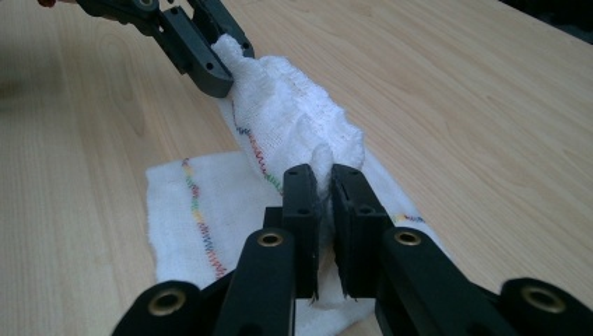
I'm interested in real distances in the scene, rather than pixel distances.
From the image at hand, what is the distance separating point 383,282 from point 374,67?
27.6cm

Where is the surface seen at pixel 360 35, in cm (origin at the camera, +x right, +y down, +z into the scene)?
(7.3, -15.0, 34.5)

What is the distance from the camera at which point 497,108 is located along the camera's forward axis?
27.7cm

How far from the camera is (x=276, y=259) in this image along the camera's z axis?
2.41 inches

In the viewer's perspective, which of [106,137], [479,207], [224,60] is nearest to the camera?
[224,60]

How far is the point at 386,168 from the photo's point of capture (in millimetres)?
231

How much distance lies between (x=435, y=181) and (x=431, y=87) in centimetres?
11.3

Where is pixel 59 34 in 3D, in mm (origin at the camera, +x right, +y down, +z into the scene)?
(-259, -146, 330)

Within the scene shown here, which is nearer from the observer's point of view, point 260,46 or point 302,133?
point 302,133

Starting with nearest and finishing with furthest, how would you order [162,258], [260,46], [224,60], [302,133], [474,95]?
[302,133] → [224,60] → [162,258] → [474,95] → [260,46]

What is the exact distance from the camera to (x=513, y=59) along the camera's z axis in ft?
1.07

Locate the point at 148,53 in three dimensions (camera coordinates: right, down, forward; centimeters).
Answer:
(-15.2, -11.8, 31.2)

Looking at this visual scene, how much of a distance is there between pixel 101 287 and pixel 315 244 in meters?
0.16

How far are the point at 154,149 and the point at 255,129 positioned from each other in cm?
15.4

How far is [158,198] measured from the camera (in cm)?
20.9

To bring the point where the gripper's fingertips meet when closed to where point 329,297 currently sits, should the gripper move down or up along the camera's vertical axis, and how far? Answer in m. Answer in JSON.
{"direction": "down", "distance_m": 0.033}

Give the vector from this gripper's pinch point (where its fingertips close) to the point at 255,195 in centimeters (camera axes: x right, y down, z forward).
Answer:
(-3.7, 1.3, 10.0)

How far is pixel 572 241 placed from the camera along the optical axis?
7.82 inches

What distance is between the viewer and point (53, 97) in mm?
268

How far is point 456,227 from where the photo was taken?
20.2cm

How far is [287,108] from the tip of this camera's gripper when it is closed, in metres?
0.03

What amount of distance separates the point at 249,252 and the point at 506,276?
0.19 m

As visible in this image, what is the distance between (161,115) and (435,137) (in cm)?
23.2

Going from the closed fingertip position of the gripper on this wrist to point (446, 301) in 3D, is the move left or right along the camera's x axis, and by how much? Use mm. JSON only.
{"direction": "right", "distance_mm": 16}

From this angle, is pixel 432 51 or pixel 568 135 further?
pixel 432 51

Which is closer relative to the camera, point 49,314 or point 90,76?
point 49,314

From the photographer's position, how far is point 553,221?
8.15 inches
